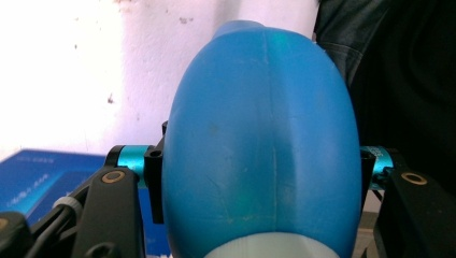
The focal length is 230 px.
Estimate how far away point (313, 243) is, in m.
0.057
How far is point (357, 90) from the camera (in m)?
0.389
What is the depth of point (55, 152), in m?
0.338
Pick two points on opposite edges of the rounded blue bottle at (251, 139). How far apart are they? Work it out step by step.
Physical span ~ 5.8 cm
Endpoints: (166, 139), (357, 139)
Span in the image = 357 - 166 = 191 px
